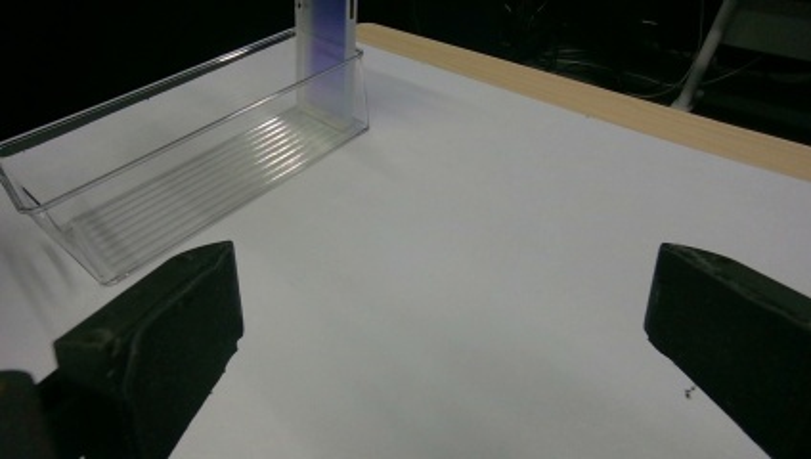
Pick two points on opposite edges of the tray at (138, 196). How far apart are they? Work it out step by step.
Real size ≈ 25.8 cm
Edge pixels: (35, 221), (364, 91)
Size in pixels = sqrt((364 - 35)^2 + (221 - 91)^2) = 354 px
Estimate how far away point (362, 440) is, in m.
0.204
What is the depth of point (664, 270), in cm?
8.2
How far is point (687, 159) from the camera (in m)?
0.334
